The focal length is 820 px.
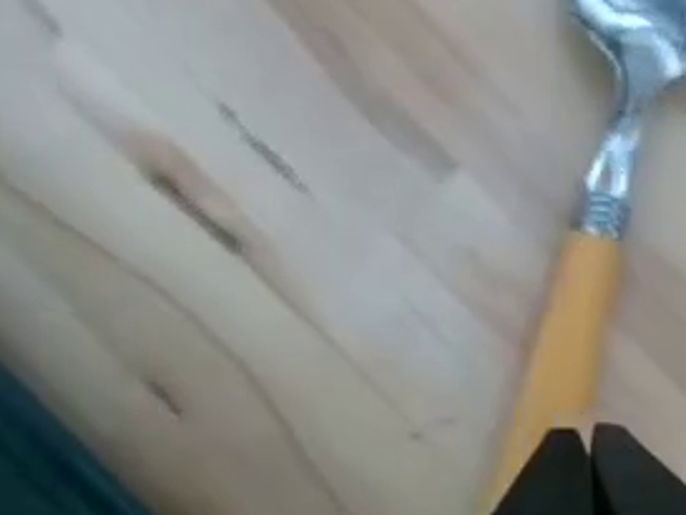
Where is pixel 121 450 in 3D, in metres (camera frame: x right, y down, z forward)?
(-0.052, 0.047, 0.203)

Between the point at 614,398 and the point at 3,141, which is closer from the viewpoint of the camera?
the point at 614,398

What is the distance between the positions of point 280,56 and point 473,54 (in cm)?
4.8

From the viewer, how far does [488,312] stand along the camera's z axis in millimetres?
198

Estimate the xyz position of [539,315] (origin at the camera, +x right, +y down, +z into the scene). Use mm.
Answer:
(49, 14, 197)

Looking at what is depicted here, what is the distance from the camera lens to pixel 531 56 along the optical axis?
205mm

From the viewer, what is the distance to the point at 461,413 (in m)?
0.196

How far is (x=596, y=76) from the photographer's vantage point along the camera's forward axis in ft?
0.665

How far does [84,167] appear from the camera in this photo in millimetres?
213

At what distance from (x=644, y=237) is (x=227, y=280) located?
10.4 cm

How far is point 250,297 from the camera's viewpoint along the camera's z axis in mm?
205

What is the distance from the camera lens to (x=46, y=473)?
0.666ft

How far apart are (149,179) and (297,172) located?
0.117 ft

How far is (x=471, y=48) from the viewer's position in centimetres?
20.7

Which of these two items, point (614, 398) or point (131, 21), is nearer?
point (614, 398)

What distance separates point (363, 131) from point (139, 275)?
2.53 inches
